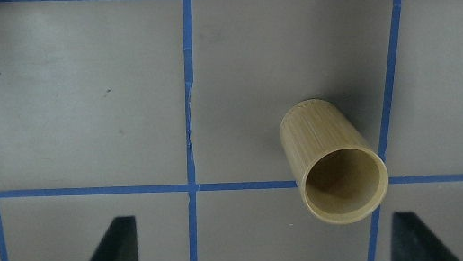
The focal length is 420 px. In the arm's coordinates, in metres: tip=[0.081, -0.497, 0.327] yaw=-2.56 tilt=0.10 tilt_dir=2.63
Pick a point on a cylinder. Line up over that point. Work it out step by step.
Cylinder: at (341, 175)
Going straight down, the gripper lands at: (227, 65)
Gap right in the picture ~ 0.117 m
Gap up in the picture ~ -0.114 m
Picture right, in the arm's axes = (cos(yaw), sin(yaw)) = (cos(-2.56), sin(-2.56)) = (-0.836, -0.549)
Picture up, in the arm's axes = (-sin(yaw), cos(yaw)) = (0.549, -0.836)
Move = gap right * picture right + gap up * picture up = 0.117 * (-0.836, -0.549) + (-0.114) * (0.549, -0.836) = (-0.160, 0.031) m
New position = tip + move = (0.081, -0.497) + (-0.160, 0.031) = (-0.079, -0.466) m
Distance to move = sqrt((-0.160)**2 + 0.031**2) = 0.163 m
Lined up to begin with (within 0.02 m)? 0.163 >= 0.02, so no
